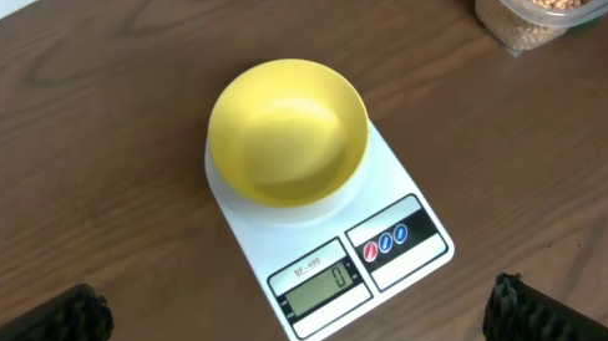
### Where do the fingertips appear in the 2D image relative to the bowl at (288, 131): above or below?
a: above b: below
b

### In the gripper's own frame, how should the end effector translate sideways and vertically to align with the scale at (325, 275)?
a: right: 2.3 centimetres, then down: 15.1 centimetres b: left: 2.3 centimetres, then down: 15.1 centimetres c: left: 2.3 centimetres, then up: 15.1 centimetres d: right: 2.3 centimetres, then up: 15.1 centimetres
a

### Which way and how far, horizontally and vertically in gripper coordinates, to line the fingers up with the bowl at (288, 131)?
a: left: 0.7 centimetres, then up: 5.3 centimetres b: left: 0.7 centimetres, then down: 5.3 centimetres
b

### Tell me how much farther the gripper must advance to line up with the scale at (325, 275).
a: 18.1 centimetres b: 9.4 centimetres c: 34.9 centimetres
a

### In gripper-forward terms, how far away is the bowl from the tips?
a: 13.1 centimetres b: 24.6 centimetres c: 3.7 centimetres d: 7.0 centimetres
b

